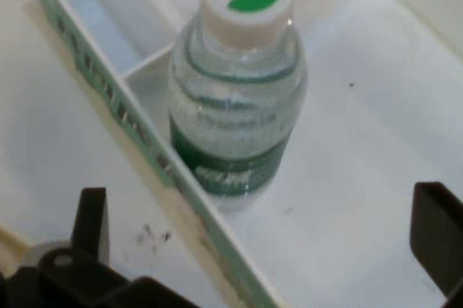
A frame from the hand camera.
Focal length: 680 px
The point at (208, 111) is 5 inches above the tabletop.
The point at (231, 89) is 6 inches above the tabletop.
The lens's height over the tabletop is 15 inches.
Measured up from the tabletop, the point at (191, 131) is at 4 inches.
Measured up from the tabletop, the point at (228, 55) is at 7 inches.
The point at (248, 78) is 6 inches above the tabletop.
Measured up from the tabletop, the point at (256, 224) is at 0 inches.
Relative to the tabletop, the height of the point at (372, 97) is 0 inches.
